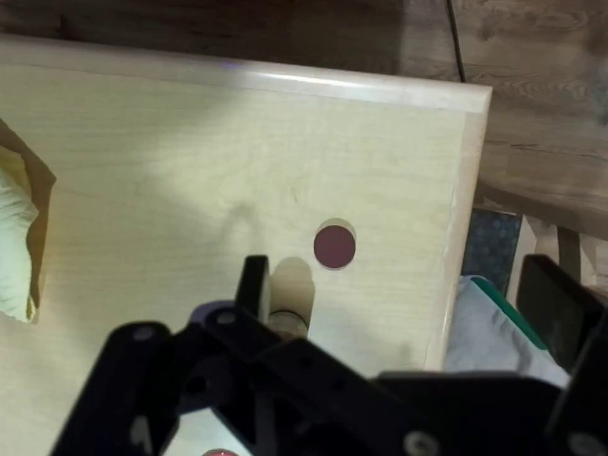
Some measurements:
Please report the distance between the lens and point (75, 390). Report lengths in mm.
491 millimeters

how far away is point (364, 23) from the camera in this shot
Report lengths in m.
1.124 meters

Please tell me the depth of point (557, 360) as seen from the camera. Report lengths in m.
0.136 meters

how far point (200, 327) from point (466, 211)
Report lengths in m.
0.372 meters

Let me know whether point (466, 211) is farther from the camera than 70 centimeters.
nope

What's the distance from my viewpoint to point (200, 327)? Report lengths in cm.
11.7 centimeters

